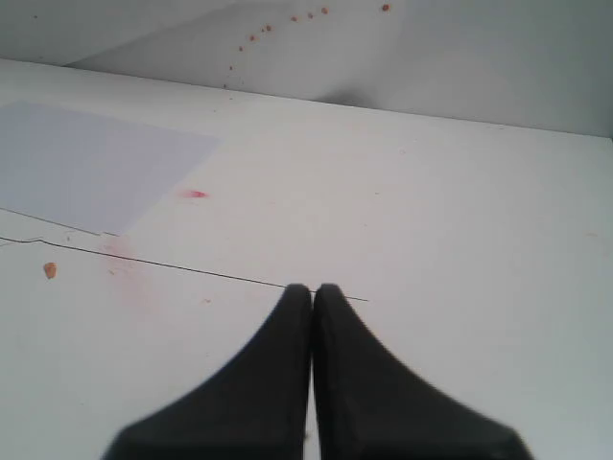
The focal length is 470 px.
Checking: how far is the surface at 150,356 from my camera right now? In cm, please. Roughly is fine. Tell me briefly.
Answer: Measured from the camera, the surface at 150,356 is 33 centimeters away.
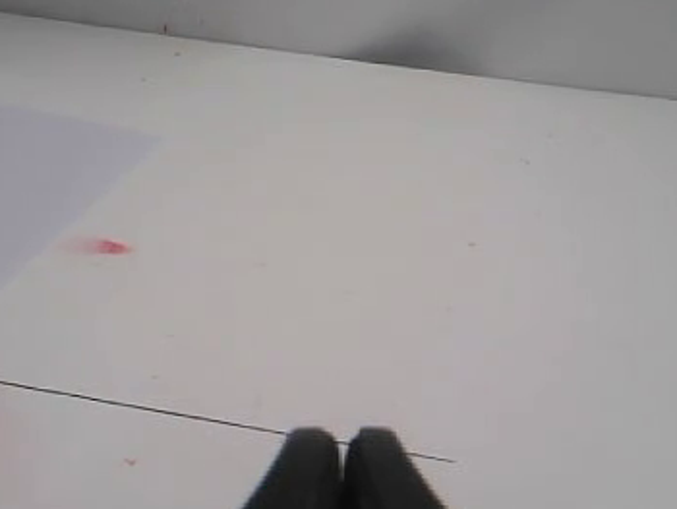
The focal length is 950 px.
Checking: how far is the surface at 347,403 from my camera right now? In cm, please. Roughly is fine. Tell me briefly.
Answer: Measured from the camera, the surface at 347,403 is 40 centimeters away.
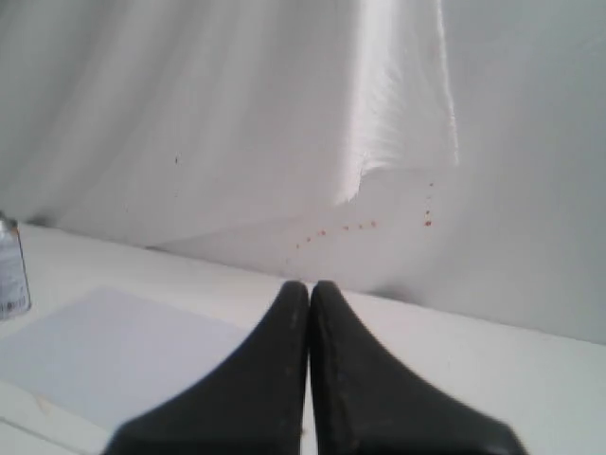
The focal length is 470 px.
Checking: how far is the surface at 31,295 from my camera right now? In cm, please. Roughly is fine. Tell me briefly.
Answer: Measured from the camera, the surface at 31,295 is 70 centimeters away.
